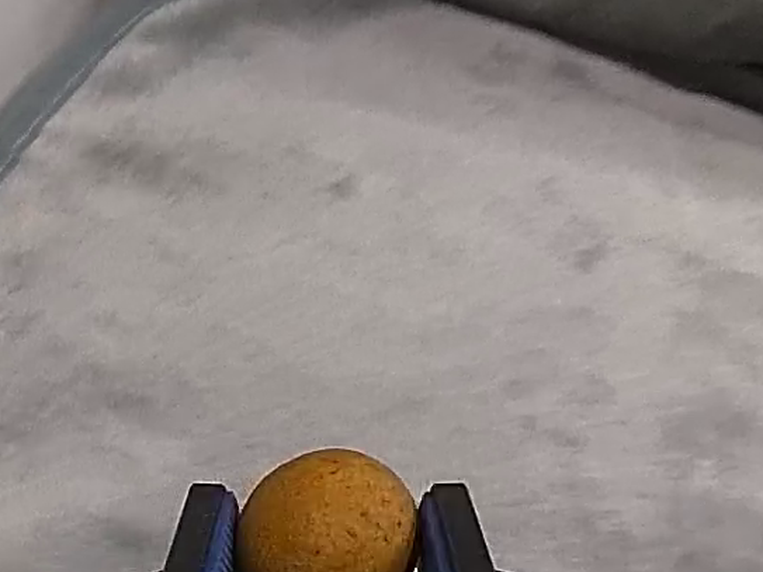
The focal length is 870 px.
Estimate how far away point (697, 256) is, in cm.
23.6
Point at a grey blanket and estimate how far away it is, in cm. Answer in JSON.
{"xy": [693, 333], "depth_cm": 21.4}
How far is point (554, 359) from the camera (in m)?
0.197
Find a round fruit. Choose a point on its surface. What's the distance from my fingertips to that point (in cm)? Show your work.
Where the fingertips would meet: at (328, 512), depth ≈ 13.1 cm
Round fruit: at (326, 536), depth ≈ 10.8 cm
Ahead = object depth - fingertip depth = 10.8 - 13.1 = -2.3 cm
Right of the fingertips ≈ 0.0 cm
Down from the fingertips ≈ -0.3 cm
Total distance = √(ahead² + right² + down²) = √((-2.3)² + 0.0² + (-0.3)²) = 2.3 cm
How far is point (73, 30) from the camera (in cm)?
25.1
